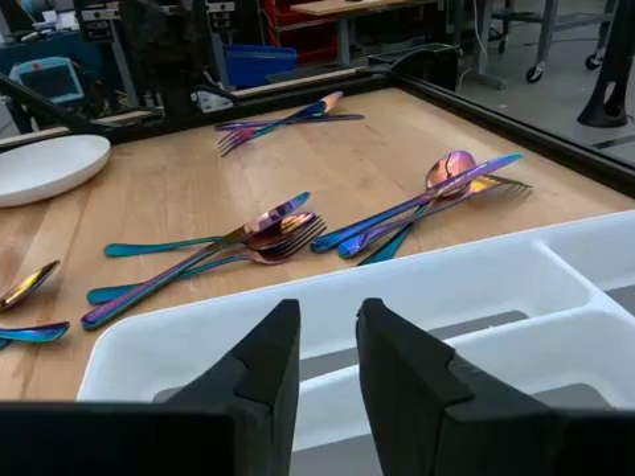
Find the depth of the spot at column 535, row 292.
26.3 cm
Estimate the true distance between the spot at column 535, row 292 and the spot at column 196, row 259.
24.7 cm
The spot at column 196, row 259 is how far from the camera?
35.2 cm
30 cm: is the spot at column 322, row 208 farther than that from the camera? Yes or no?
Yes
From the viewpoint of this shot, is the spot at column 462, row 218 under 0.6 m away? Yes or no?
Yes
